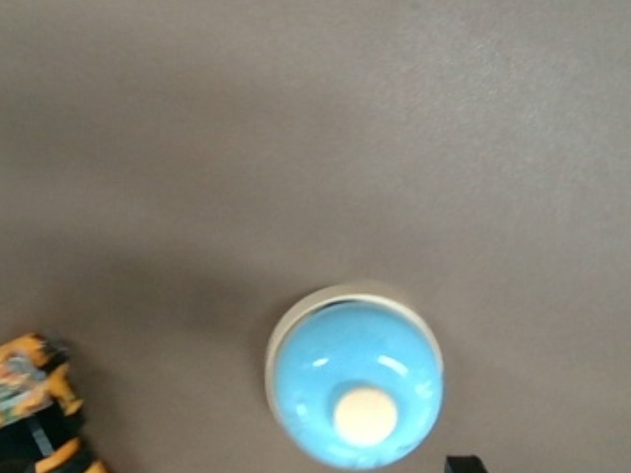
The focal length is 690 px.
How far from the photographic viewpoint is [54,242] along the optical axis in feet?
0.818

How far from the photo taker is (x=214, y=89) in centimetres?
24.0

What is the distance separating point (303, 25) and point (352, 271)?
9.0cm

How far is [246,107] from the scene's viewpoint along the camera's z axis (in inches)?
9.53

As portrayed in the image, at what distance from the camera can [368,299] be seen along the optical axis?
0.810 feet

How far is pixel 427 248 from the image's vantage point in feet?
0.836

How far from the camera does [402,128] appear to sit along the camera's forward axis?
0.246m

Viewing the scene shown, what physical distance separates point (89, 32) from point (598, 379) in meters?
0.227

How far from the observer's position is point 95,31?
235mm

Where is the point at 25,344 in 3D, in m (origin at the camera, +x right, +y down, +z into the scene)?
(-0.103, 0.038, 0.240)

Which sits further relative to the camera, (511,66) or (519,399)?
(519,399)

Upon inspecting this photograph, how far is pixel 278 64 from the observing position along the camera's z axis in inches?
9.43

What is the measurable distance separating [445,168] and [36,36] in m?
0.152

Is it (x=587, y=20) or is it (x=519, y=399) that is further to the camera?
(x=519, y=399)

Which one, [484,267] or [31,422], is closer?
[31,422]

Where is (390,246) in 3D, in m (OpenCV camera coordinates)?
(0.027, 0.004, 0.254)

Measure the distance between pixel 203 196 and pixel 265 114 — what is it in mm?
37

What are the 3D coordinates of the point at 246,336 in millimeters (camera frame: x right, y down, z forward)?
(-26, 38, 259)

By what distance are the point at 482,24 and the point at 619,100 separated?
56mm

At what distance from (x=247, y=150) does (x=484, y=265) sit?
0.097 meters

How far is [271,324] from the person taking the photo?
0.259 metres
